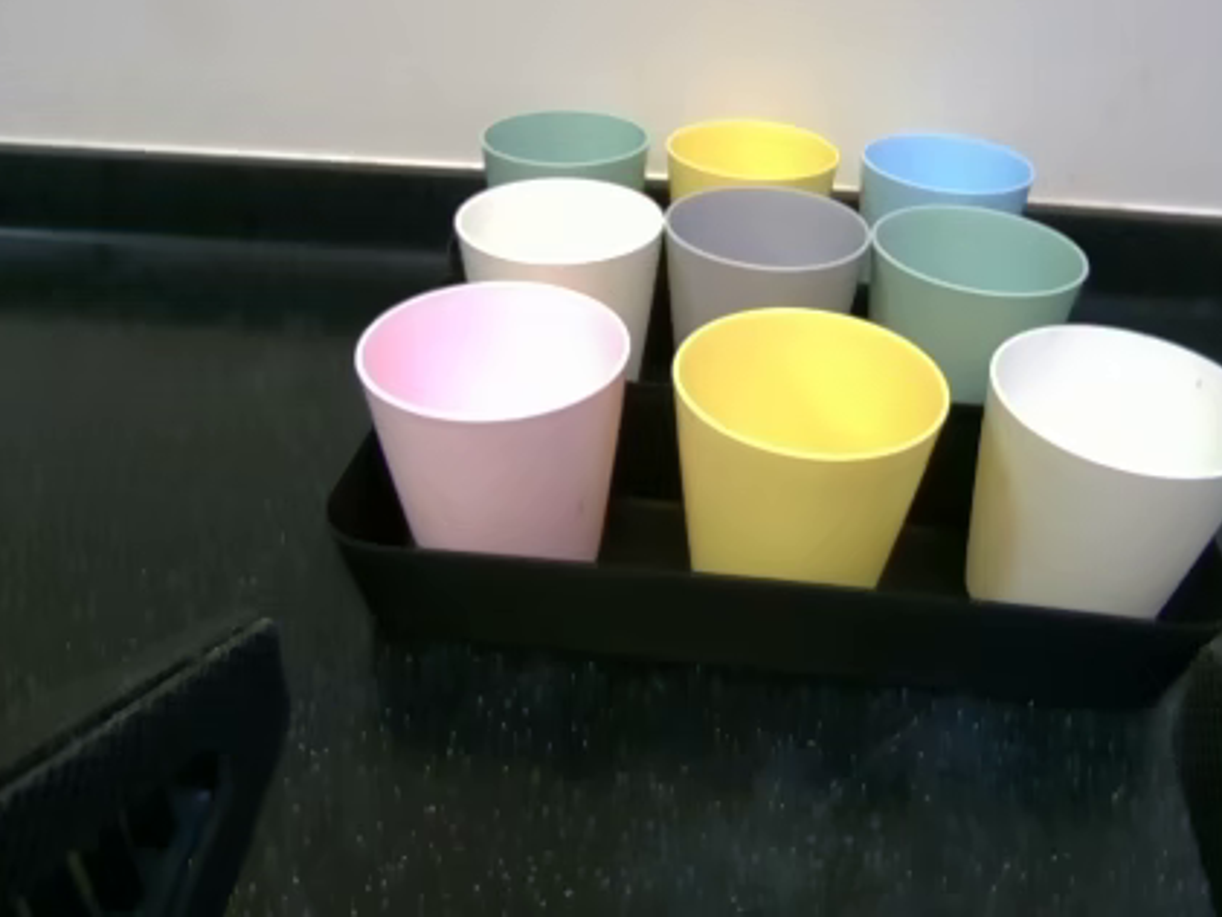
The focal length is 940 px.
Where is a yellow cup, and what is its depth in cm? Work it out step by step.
Pixel: (808, 390)
Edge pixels: (793, 579), (818, 311)
Apparent size = √((818 − 793)² + (579 − 311)²) = 269 px
Real size ≈ 8.5 cm
Depth = focal length × real size / apparent size = 940 × 8.5 / 269 = 29.7 cm
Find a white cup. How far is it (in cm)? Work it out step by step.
Pixel: (1130, 436)
Edge pixels: (1107, 611), (1139, 334)
Apparent size = √((1139 − 1107)² + (611 − 334)²) = 279 px
Real size ≈ 8.4 cm
Depth = focal length × real size / apparent size = 940 × 8.4 / 279 = 28.3 cm
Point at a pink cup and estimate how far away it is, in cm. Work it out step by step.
Pixel: (491, 355)
Edge pixels: (474, 548), (498, 282)
Apparent size = √((498 − 474)² + (548 − 282)²) = 267 px
Real size ≈ 8.4 cm
Depth = focal length × real size / apparent size = 940 × 8.4 / 267 = 29.6 cm
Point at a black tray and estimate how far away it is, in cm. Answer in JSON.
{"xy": [628, 607], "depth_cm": 27.1}
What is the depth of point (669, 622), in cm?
27.5
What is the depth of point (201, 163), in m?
0.49
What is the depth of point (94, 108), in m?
0.49
